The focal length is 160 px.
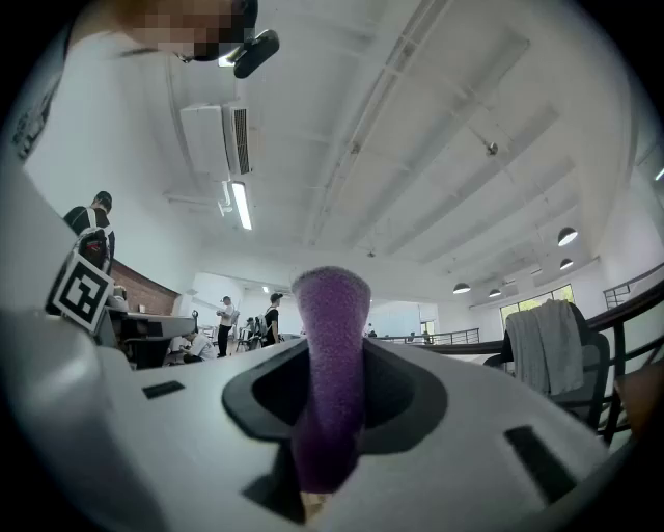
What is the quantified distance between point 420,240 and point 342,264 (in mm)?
2418

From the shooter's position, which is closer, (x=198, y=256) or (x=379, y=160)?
(x=379, y=160)

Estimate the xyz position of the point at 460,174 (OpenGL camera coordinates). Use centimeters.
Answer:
(236.5, 162.7, -221.7)

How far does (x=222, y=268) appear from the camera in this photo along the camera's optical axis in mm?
3434

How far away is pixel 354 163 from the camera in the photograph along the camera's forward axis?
7.010ft

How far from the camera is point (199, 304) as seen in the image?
3.43 m

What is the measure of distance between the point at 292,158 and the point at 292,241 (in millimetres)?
2460

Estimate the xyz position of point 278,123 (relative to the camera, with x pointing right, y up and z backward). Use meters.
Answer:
(-0.744, 1.844, -1.615)

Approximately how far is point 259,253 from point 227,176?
247.7cm

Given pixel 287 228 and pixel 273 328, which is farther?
pixel 287 228

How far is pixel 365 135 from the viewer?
1.74m

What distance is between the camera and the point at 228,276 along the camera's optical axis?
3449 mm

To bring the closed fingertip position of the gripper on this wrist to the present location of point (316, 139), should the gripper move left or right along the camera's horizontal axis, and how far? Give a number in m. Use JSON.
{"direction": "left", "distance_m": 0.232}

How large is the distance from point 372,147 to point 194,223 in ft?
13.82

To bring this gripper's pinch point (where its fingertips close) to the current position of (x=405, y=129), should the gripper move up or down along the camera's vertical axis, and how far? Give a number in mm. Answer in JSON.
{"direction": "up", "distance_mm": 1922}

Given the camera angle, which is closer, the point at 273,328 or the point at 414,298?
the point at 273,328

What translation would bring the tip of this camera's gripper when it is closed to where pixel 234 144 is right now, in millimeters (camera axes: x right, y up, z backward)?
(-1085, 1329, -1199)

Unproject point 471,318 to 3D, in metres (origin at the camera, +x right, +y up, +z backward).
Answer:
(5.954, -2.502, -5.211)

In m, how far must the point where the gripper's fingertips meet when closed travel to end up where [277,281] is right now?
4.00

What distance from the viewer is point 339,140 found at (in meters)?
1.81

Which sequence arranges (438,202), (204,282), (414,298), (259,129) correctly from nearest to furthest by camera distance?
(259,129) < (438,202) < (204,282) < (414,298)

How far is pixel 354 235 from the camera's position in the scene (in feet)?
13.86

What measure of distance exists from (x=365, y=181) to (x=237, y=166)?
2.09 m

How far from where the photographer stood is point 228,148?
136.9 centimetres

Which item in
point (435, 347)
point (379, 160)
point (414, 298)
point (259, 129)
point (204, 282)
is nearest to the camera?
point (435, 347)

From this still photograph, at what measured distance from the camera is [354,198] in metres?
3.03

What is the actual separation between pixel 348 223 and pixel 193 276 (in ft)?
13.42
